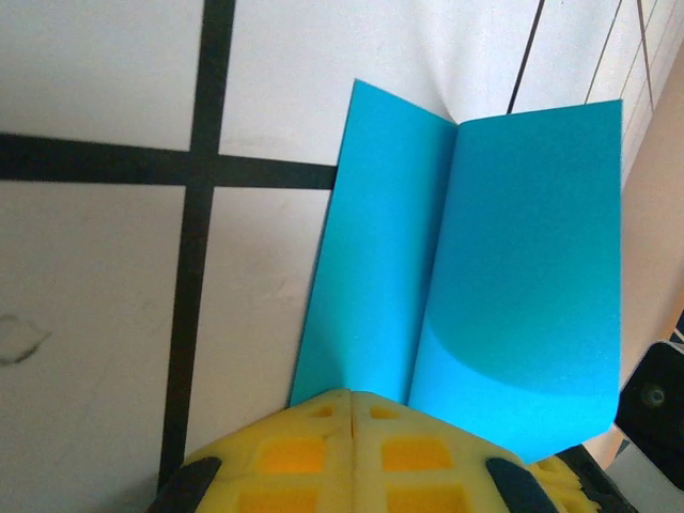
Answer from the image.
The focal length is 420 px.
**Question:** How far does the camera sit from the point at (463,156) (inches)?
**Answer:** 3.7

**Question:** Estimate the distance between the camera and the point at (438,112). Report lengths in inches.
**Answer:** 3.6

**Question:** I want to know how far the point at (570,192) is from the camera. Report lengths in inches.
**Answer:** 3.2

**Question:** What is the distance between the point at (433,362) and the point at (592,444), measured point to point (inches)?
**Answer:** 26.8

